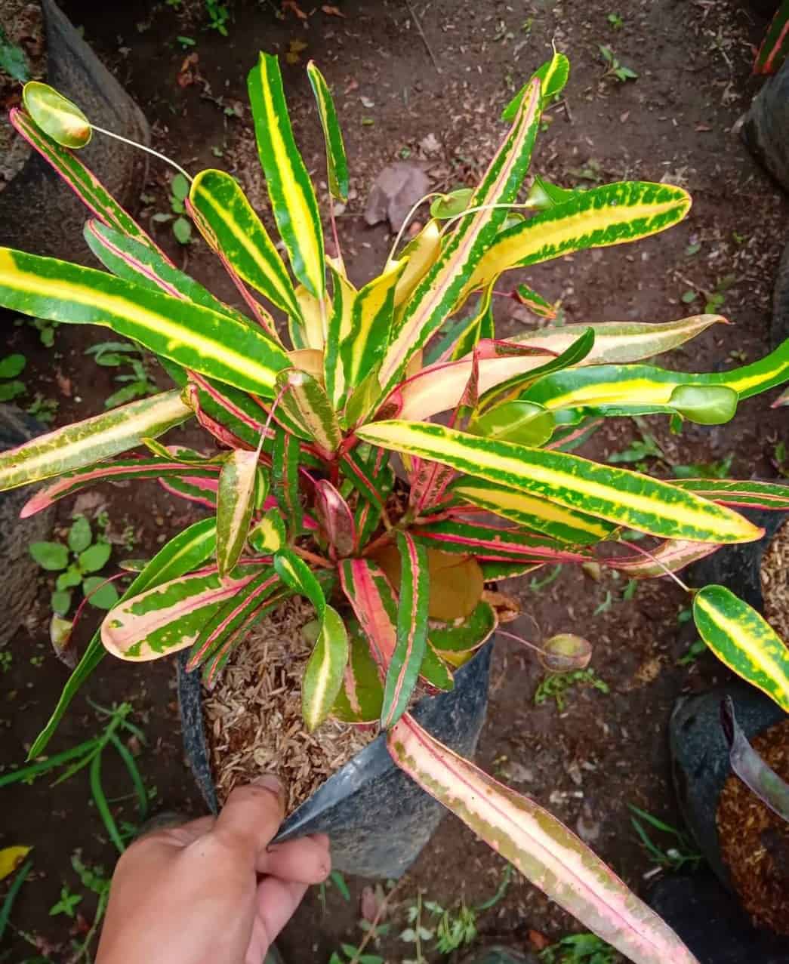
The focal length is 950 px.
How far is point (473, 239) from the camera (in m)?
0.396
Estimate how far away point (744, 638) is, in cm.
37.8
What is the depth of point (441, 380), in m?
0.409
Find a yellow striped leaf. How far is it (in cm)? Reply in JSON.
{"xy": [568, 481], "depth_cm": 34.1}
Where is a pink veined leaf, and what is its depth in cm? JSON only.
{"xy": [108, 476], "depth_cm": 42.5}
